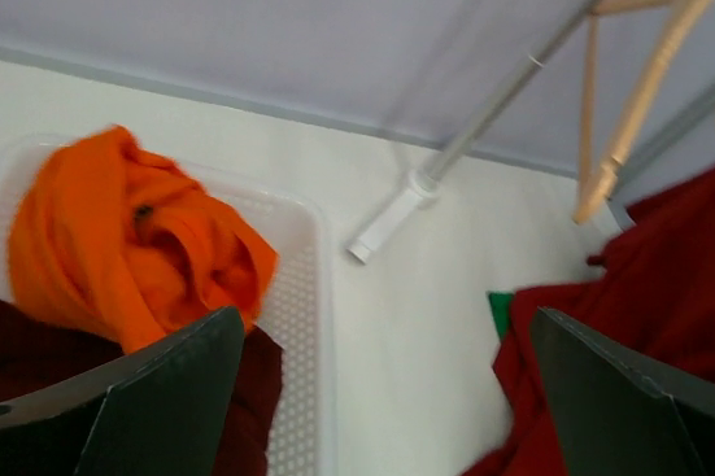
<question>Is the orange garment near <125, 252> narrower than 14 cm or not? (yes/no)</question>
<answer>No.</answer>
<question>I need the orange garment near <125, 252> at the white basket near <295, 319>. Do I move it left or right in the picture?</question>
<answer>right</answer>
